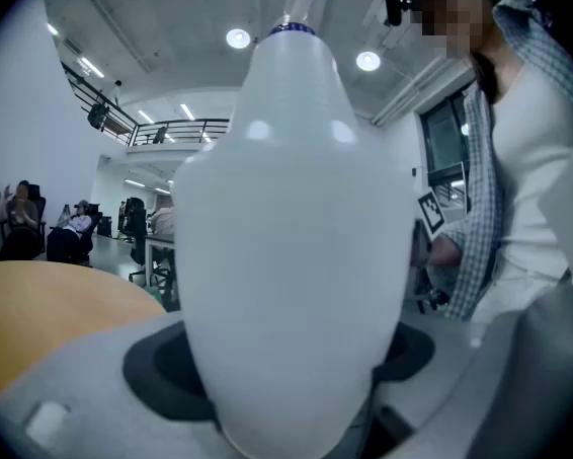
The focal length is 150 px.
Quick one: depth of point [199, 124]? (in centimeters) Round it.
Maybe 321cm.
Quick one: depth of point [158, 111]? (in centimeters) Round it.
Maybe 375cm.
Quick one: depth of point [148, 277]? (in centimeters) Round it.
Maybe 108cm.
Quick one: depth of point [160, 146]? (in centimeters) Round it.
Maybe 270cm.
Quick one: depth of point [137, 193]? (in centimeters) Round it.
Maybe 435cm.
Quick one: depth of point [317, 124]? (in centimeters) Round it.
Maybe 7cm.
